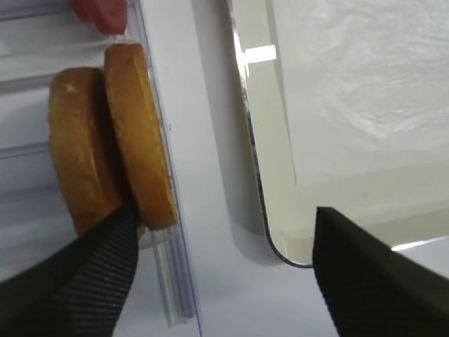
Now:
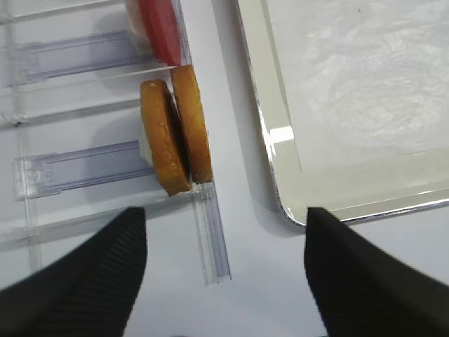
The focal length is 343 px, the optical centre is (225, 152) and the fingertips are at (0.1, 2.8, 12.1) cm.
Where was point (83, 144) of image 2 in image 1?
out of view
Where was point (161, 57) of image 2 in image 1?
[89, 21]
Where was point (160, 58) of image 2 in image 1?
[89, 21]
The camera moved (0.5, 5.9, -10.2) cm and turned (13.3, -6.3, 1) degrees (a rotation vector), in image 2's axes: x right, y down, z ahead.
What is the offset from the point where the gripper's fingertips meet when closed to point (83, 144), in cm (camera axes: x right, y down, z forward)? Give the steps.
Match in image 1: out of view, so can't triangulate
Depth by eye ≈ 33.4 cm
Right of the camera = (x - centre x) * depth / focal length = (83 - 225) * 33.4 / 343 = -13.8 cm
Down from the camera = (y - centre y) * depth / focal length = (144 - 152) * 33.4 / 343 = -0.8 cm
From the fingertips = (right, down, depth) - fingertips = (-13.8, -0.8, 33.4) - (0.1, 2.8, 12.1) = (-13.9, -3.6, 21.3) cm
Between the fingers? no
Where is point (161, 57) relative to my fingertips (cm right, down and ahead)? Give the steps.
Match in image 1: (89, 21)
Lens distortion: small
With the camera's turn undone = (89, 21) rotated by (-13.3, 6.3, -1) degrees = (136, 111)
Disparity in y = 111 - 57 = 54 px
Pixels from centre = 111 - 152 = -41 px
Depth = (focal length * move down - pixels from centre * move ahead) / disparity = (343 * 5.9 - (-41) * (-10.2)) / 54 = (2023.7 - 418.2) / 54 = 1605.5 / 54 = 29.7 cm
Right of the camera = (x - centre x) * depth / focal length = (161 - 225) * 29.7 / 343 = -5.5 cm
Down from the camera = (y - centre y) * depth / focal length = (57 - 152) * 29.7 / 343 = -8.2 cm
From the fingertips = (right, down, depth) - fingertips = (-5.5, -8.2, 29.7) - (0.1, 2.8, 12.1) = (-5.6, -11.0, 17.6) cm
Between the fingers? no
